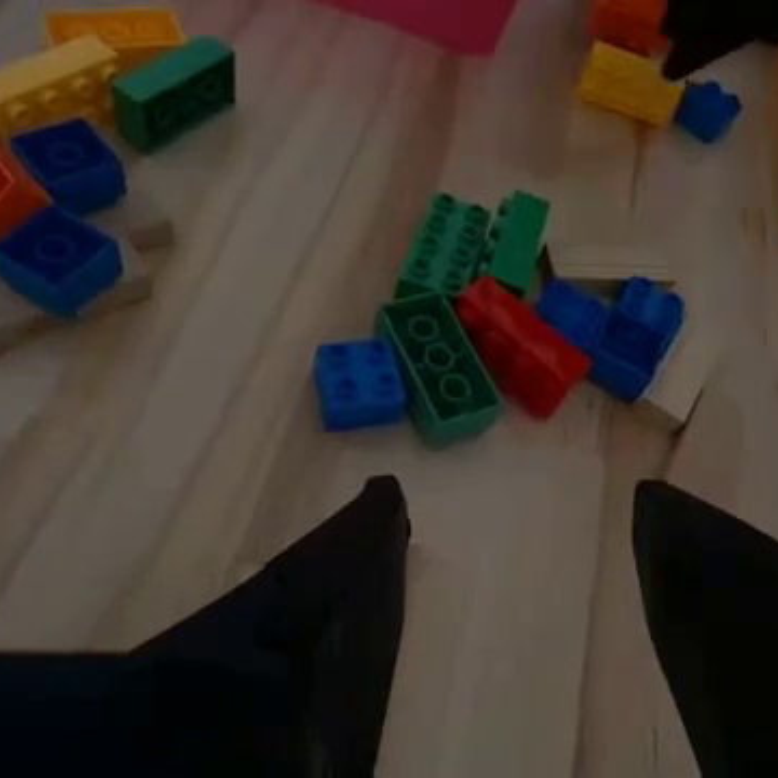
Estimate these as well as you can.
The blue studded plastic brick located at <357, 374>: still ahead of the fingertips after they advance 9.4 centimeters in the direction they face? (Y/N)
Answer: Y
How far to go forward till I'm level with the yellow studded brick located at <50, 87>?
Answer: 24.7 centimeters
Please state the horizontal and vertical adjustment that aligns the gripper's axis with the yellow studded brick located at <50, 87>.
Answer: Left by 20.0 centimeters / up by 8.0 centimeters
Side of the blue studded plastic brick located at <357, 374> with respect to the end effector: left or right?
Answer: Left
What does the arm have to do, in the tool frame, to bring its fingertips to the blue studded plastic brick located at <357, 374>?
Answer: Left by 5.5 centimeters / down by 3.5 centimeters / forward by 17.8 centimeters
